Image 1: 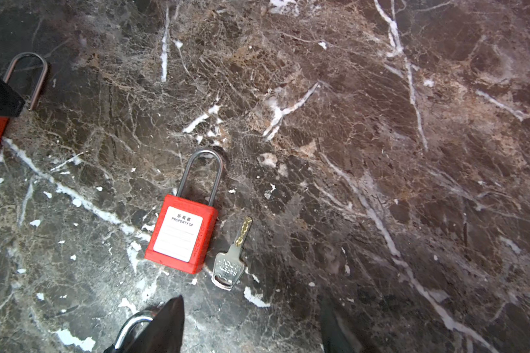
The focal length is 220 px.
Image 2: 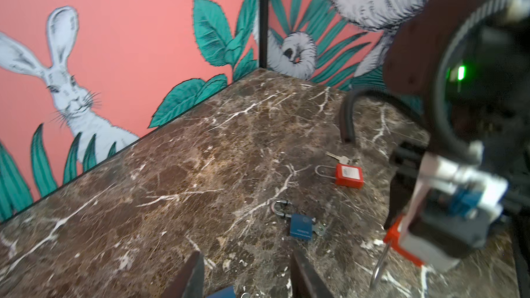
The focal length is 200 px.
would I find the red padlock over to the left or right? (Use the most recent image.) right
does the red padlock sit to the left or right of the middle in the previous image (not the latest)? left
